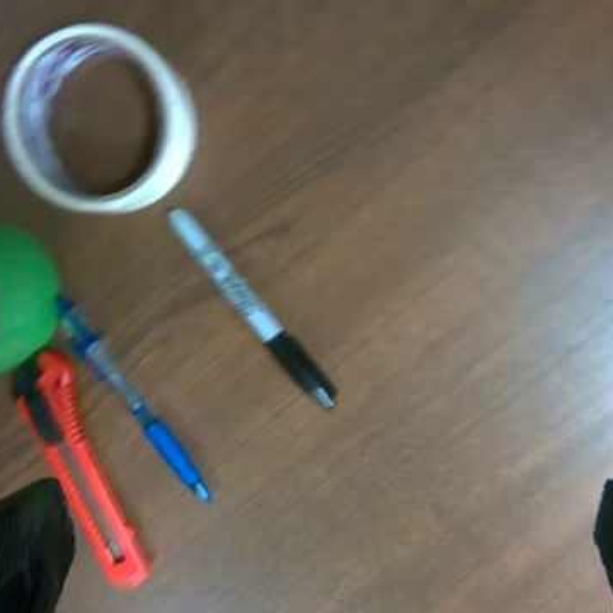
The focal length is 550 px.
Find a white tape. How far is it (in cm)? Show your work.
Location: (89, 41)
Edge pixels: (2, 118), (194, 118)
Apparent size = 194 - 2 = 192 px
Actual size ≈ 9.6 cm
Distance from the camera = focal length × actual size / apparent size = 550 × 9.6 / 192 = 27.5 cm
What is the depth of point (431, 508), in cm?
31.5
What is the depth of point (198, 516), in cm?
32.6
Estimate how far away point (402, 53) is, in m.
0.286
